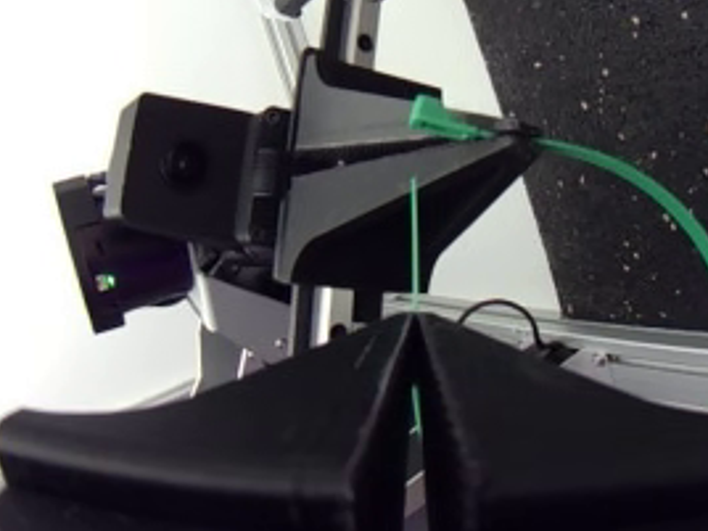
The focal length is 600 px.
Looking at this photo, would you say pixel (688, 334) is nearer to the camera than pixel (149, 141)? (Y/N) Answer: N
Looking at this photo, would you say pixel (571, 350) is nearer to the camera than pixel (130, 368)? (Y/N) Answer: Y
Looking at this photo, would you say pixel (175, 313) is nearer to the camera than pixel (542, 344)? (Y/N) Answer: N
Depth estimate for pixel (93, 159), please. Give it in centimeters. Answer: approximately 72.2 centimetres
